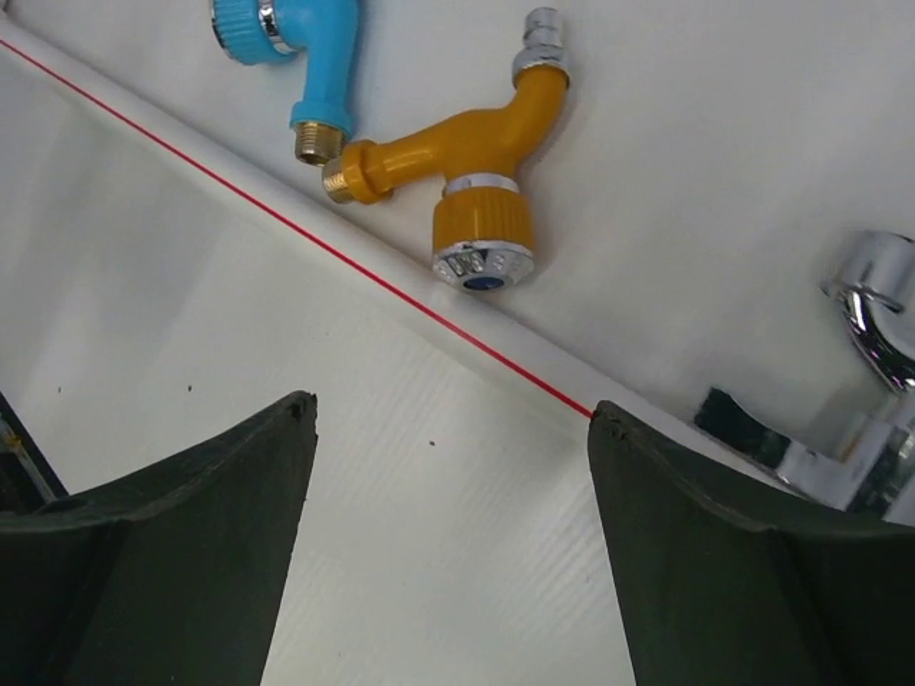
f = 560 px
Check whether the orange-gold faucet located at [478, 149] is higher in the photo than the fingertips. Yes
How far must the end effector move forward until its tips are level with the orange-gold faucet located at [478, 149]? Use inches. 4.4 in
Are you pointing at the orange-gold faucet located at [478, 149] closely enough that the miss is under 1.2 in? Yes
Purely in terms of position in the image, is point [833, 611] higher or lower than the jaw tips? Lower
